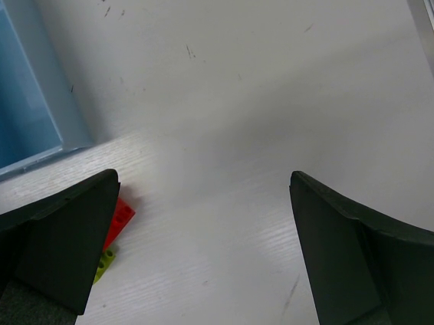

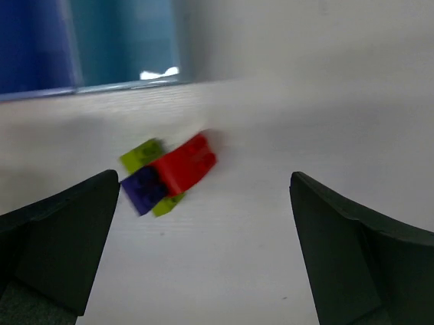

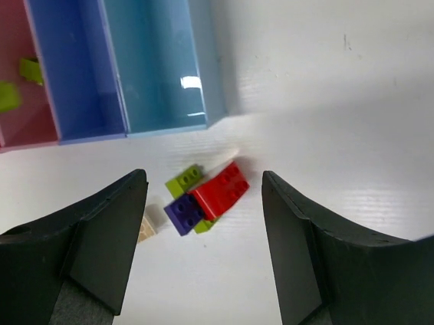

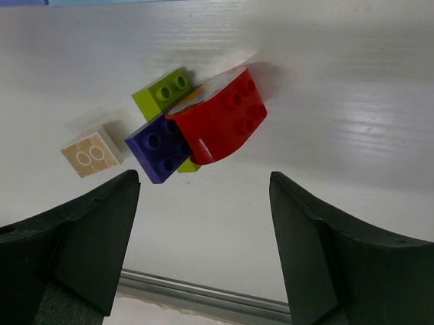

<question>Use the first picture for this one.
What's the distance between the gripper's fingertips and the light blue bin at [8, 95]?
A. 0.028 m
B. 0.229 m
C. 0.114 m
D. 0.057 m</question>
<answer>B</answer>
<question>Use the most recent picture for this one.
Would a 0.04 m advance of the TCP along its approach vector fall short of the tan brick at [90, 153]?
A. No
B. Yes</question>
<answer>B</answer>
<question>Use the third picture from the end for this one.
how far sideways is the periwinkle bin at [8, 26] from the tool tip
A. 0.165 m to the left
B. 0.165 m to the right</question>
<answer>A</answer>
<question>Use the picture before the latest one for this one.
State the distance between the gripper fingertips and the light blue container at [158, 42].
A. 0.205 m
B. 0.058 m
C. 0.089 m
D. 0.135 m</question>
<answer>A</answer>
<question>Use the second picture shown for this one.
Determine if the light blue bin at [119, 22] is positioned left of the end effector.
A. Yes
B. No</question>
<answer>A</answer>
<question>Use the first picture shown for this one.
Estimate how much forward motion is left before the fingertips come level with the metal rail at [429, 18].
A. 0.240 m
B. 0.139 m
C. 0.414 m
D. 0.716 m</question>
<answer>A</answer>
